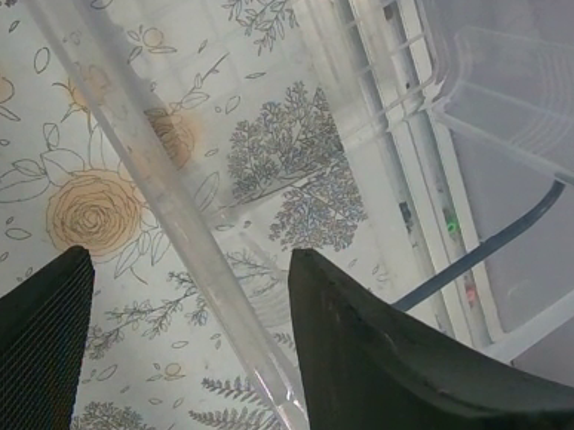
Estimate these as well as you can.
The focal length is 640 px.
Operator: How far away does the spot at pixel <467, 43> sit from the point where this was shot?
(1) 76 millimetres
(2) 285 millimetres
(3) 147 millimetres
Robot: 2
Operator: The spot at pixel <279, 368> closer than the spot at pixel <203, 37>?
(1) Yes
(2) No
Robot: 2
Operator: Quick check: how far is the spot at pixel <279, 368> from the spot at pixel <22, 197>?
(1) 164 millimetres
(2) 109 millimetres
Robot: 1
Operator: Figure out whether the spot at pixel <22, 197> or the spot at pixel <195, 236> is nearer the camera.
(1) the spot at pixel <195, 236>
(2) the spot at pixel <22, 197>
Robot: 2
